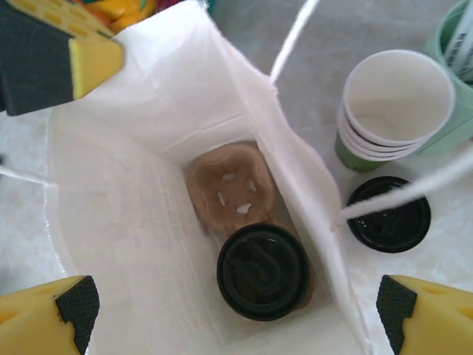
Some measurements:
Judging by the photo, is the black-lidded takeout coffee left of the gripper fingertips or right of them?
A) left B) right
B)
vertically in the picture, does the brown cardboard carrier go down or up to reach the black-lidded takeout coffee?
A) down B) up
A)
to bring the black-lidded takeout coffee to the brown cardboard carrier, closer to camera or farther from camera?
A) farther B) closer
A)
